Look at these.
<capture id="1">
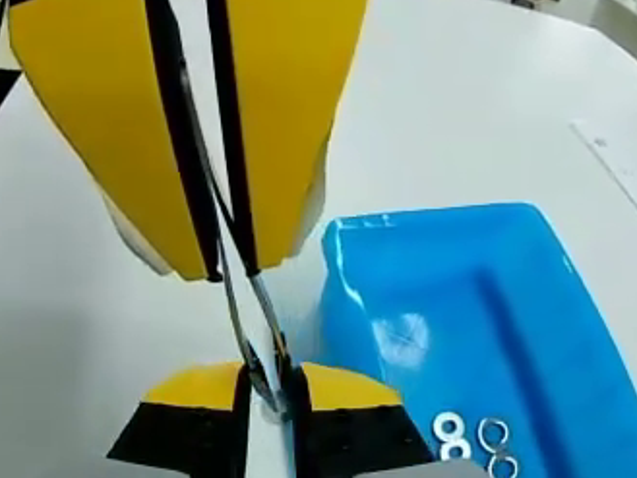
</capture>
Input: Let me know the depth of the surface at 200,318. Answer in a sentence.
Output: The distance from the camera to the surface at 200,318 comes out to 19.0cm.
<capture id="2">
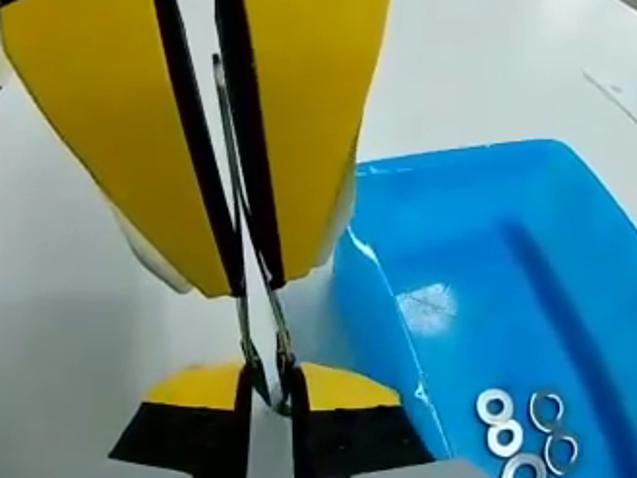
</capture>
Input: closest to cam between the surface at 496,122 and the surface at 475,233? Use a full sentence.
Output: Between the surface at 496,122 and the surface at 475,233, the one that comes first in depth is the surface at 475,233.
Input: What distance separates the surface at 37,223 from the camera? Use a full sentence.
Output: The camera sees the surface at 37,223 at a depth of 18.3cm.
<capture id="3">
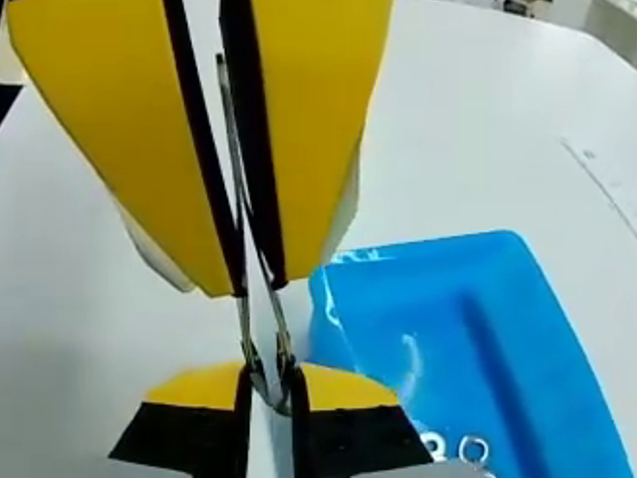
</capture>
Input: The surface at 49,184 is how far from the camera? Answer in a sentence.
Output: The distance from the camera to the surface at 49,184 comes out to 24.6cm.
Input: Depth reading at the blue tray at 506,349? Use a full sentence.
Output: Measured from the camera, the blue tray at 506,349 is 21.2cm away.
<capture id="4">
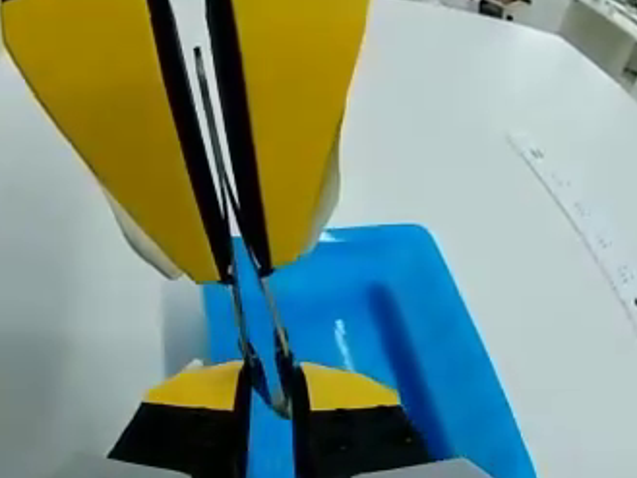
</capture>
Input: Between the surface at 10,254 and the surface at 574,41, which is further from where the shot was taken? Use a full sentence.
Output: Looking at the surface at 574,41 and the surface at 10,254, the one further back is the surface at 574,41.
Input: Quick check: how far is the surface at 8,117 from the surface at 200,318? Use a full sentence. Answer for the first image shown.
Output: The distance of the surface at 8,117 from the surface at 200,318 is about 24.9cm.
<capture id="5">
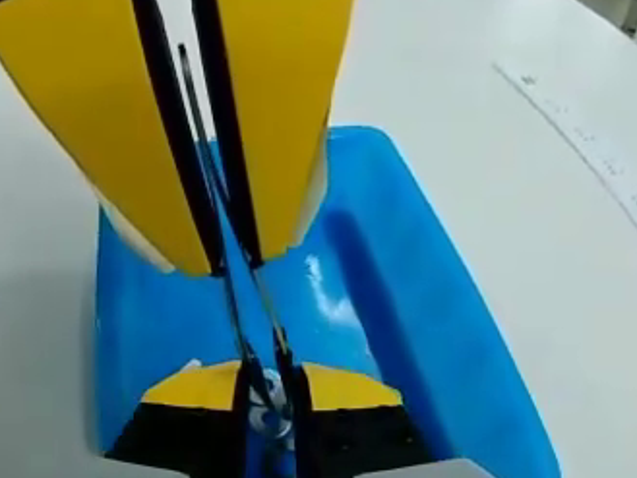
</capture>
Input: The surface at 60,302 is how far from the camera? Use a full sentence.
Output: From the viewpoint of this photo, the surface at 60,302 is 15.9cm away.
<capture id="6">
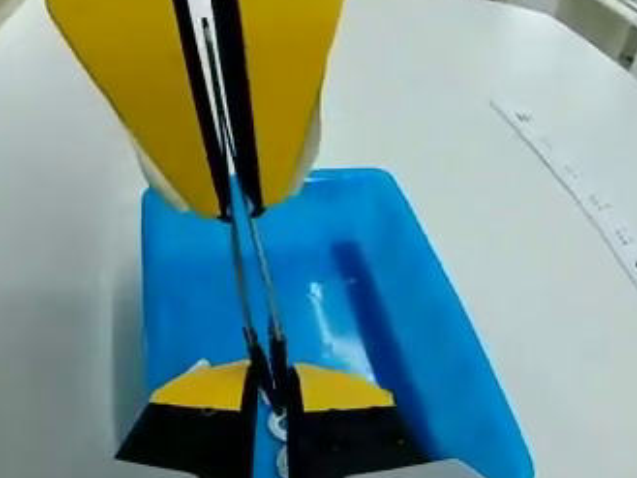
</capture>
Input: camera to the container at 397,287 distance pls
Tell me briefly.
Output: The depth at the container at 397,287 is 19.8cm.
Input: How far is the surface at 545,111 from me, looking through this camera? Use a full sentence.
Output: The distance from the camera to the surface at 545,111 is 41.6cm.
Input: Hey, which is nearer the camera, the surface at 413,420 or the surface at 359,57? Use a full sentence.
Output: The surface at 413,420 and the surface at 359,57 differ in depth, and the closer of them is the surface at 413,420.
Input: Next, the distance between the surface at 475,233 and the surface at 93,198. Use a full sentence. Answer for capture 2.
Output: The vector from the surface at 475,233 to the surface at 93,198 has a length of 19.9cm.
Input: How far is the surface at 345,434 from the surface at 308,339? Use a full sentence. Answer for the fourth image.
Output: The distance of the surface at 345,434 from the surface at 308,339 is about 14.6cm.
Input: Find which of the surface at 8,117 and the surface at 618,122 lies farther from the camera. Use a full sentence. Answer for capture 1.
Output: Seen from the camera, of the surface at 8,117 and the surface at 618,122 the further one is the surface at 618,122.
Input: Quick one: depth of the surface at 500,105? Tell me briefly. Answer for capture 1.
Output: The depth of the surface at 500,105 is 37.8cm.
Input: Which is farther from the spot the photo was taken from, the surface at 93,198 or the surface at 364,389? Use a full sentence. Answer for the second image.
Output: For the surface at 93,198 versus the surface at 364,389, the deeper object is the surface at 93,198.
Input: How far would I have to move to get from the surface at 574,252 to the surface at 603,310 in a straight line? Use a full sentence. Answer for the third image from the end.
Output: In the real scene, the surface at 574,252 and the surface at 603,310 are separated by 6.1cm, point to point.
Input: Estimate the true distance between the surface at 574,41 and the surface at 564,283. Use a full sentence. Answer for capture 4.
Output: Between the surface at 574,41 and the surface at 564,283, the distance is 293.7cm.
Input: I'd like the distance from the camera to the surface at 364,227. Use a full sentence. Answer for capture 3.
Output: The z-distance from the camera to the surface at 364,227 is 27.0cm.
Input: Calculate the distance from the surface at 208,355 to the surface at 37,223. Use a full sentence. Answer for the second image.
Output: The segment joining the surface at 208,355 and the surface at 37,223 has a length of 12.3cm.
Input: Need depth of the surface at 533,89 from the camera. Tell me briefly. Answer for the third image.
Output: The surface at 533,89 sits 46.9cm from the camera.
